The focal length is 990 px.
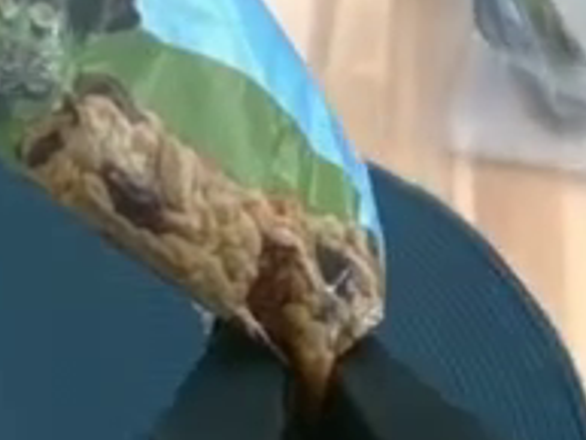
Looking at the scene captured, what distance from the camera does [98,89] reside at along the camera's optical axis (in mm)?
93

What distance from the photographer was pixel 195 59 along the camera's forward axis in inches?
3.70

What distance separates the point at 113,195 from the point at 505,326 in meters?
0.411

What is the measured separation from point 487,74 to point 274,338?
38.2 centimetres

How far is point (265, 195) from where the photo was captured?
0.096m

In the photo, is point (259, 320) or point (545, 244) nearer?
point (259, 320)

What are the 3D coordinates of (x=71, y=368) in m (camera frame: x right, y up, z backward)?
(-0.100, -0.067, -0.431)

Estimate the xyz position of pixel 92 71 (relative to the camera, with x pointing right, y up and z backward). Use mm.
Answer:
(-19, 14, -92)

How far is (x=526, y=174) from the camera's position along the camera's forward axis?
1.749 feet

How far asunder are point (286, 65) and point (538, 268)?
0.425 meters

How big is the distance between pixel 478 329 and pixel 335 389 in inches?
15.82

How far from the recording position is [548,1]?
1.862 feet

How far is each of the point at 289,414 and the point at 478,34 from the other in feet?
1.209

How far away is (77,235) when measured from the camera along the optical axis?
0.464 m

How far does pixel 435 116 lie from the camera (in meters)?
0.542

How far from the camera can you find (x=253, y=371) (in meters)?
0.090

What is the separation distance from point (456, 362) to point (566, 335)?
0.061m

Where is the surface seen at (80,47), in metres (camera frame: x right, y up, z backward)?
(-0.021, 0.017, -0.092)

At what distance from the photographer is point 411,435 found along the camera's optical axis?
0.253 feet
